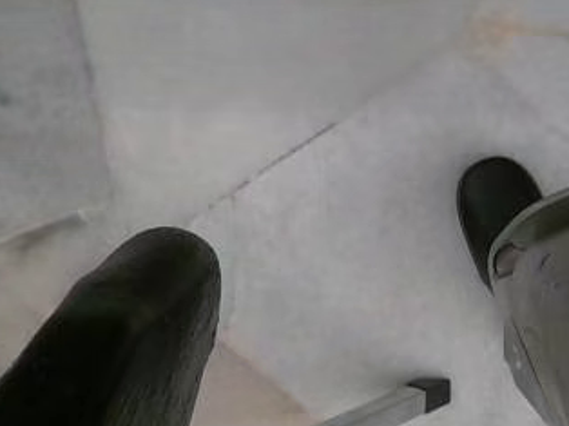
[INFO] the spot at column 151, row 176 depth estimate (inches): 24.4
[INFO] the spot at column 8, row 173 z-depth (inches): 25.2
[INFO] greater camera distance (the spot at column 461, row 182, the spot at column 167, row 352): spot at column 461, row 182
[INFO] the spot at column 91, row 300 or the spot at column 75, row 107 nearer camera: spot at column 91, row 300
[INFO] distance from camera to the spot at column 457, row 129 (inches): 22.5
